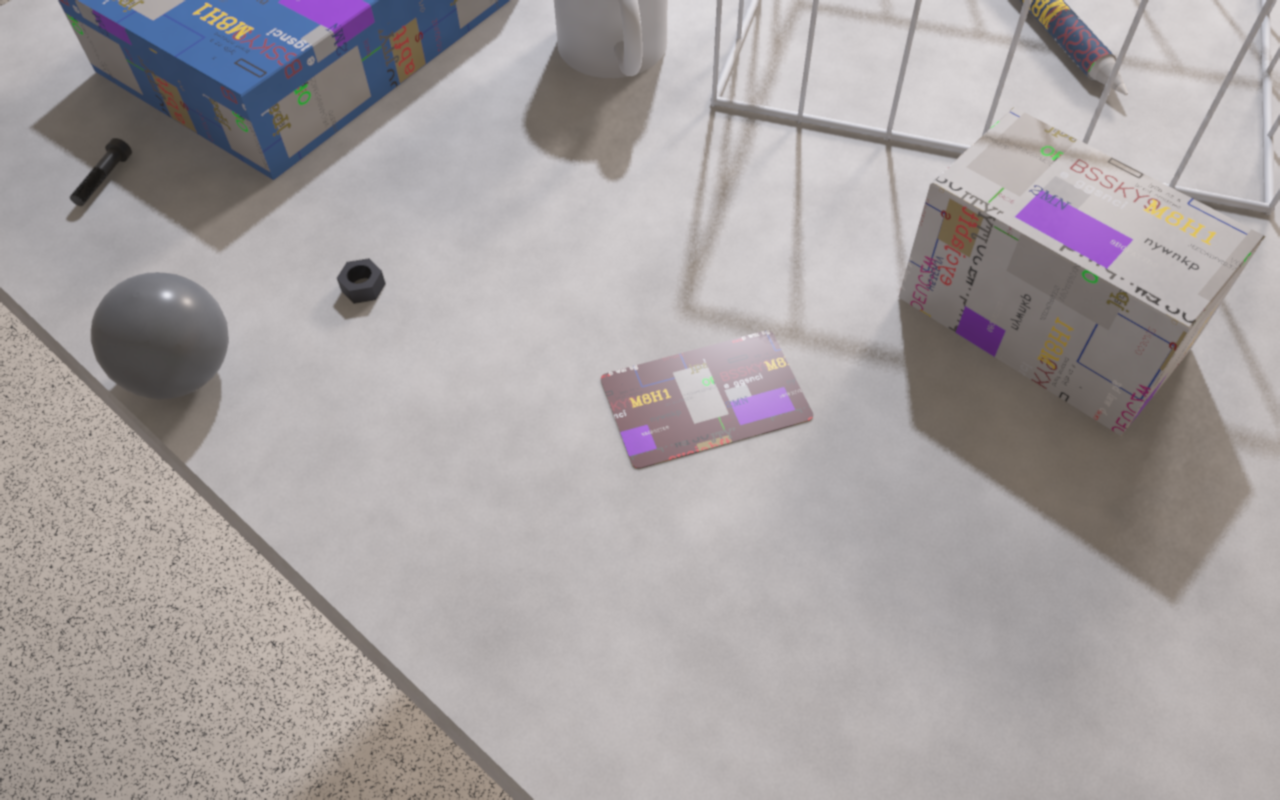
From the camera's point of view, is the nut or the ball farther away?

the nut

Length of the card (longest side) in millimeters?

Around 86 mm, longest side.

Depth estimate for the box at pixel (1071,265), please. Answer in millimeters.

I'd estimate 444 mm.

